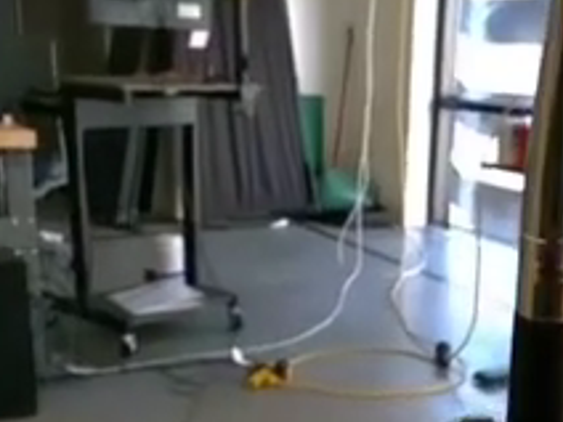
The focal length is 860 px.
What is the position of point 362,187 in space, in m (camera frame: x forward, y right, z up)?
(5.464, 0.524, 0.145)

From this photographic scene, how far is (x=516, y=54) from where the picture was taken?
15.977ft

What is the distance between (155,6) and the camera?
325.4 cm

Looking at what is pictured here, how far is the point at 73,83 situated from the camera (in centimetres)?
325.4

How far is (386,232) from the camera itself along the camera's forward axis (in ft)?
17.607

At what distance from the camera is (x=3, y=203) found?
2.931 meters

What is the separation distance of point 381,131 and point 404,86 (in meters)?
0.318

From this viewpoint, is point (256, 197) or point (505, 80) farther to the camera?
point (256, 197)

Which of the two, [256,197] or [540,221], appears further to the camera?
[256,197]

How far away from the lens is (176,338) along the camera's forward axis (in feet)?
11.208

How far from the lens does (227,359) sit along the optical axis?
3.193 metres

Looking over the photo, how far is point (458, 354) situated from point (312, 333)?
61.6 cm

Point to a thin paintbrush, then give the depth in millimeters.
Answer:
(540, 277), 85 millimeters

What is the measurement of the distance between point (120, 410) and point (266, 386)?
1.587 ft

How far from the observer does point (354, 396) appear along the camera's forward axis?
2.857m

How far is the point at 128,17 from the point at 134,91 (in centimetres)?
27.2

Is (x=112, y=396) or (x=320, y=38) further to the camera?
(x=320, y=38)

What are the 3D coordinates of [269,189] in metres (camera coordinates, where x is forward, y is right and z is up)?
(5.468, -0.052, 0.121)
